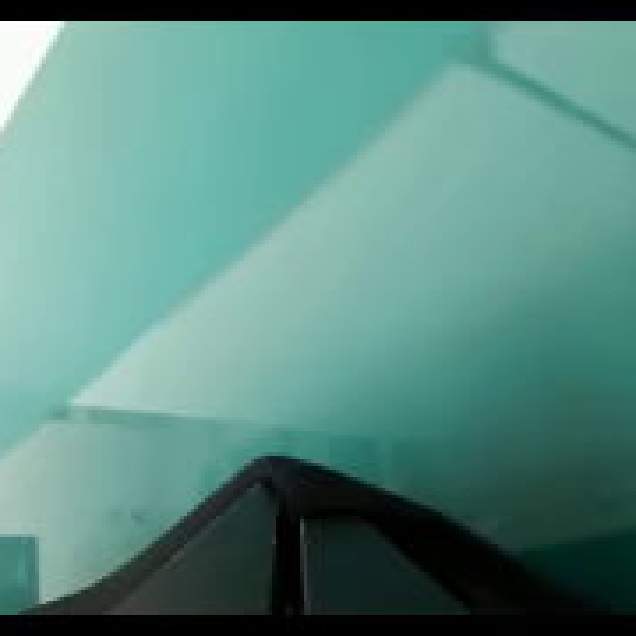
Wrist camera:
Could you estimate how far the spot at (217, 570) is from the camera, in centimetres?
It's about 11.6 centimetres away.
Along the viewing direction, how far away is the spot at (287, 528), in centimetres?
Depth: 13.8 centimetres.
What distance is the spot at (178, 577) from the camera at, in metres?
Estimated at 0.113 metres.
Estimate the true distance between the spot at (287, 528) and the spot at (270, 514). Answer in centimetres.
The distance is about 0.4 centimetres.
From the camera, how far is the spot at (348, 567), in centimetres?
Roughly 11.8 centimetres.
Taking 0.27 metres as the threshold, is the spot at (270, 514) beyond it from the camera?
No.
